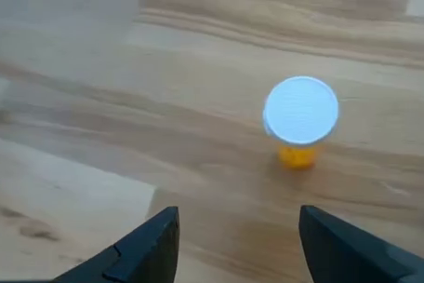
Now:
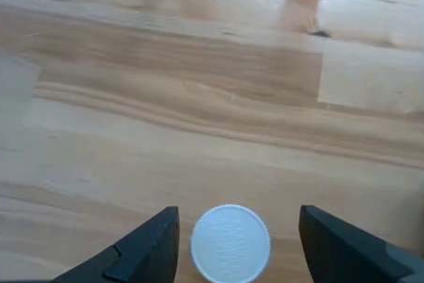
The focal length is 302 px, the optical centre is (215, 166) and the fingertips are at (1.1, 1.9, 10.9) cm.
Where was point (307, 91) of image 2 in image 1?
[394, 5]
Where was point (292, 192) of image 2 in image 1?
[372, 106]
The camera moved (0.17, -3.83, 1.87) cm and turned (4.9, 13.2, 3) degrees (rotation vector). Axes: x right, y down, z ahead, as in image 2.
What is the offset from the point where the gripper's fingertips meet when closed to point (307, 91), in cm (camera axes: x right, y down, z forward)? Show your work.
In image 1: (394, 5)
Lens distortion: small
Corrected for the turn = (394, 5) rotated by (-4.9, -13.2, -3) degrees = (299, 44)
Parallax in y = 44 − 91 = -47 px
Pixels from centre = 44 − 166 = -122 px
Depth = (focal length × move down − pixels from centre × move ahead) ÷ parallax = (302 × (-3.83) − (-122) × 1.87) ÷ (-47) = (-1156.66 − (-228.14)) ÷ (-47) = -928.52 ÷ (-47) = 19.8 cm
Right of the camera = (x − centre x) × depth ÷ focal length = (307 − 215) × 19.8 ÷ 302 = 6.0 cm
Down from the camera = (y − centre y) × depth ÷ focal length = (91 − 166) × 19.8 ÷ 302 = -4.9 cm
From the fingertips = (right, down, depth) − fingertips = (6.0, -4.9, 19.8) − (1.1, 1.9, 10.9) = (4.9, -6.8, 8.9) cm
Is that point where the fingertips would close? no
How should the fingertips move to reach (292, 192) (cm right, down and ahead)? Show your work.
In image 1: (372, 106)
Lens distortion: small
Corrected for the turn = (372, 106) rotated by (-4.9, -13.2, -3) degrees = (288, 131)
Parallax in y = 131 − 192 = -61 px
Pixels from centre = 131 − 166 = -35 px
Depth = (focal length × move down − pixels from centre × move ahead) ÷ parallax = (302 × (-3.83) − (-35) × 1.87) ÷ (-61) = (-1156.66 − (-65.45)) ÷ (-61) = -1091.21 ÷ (-61) = 17.9 cm
Right of the camera = (x − centre x) × depth ÷ focal length = (292 − 215) × 17.9 ÷ 302 = 4.6 cm
Down from the camera = (y − centre y) × depth ÷ focal length = (192 − 166) × 17.9 ÷ 302 = 1.5 cm
From the fingertips = (right, down, depth) − fingertips = (4.6, 1.5, 17.9) − (1.1, 1.9, 10.9) = (3.5, -0.4, 7.0) cm
Is that point where the fingertips would close? no
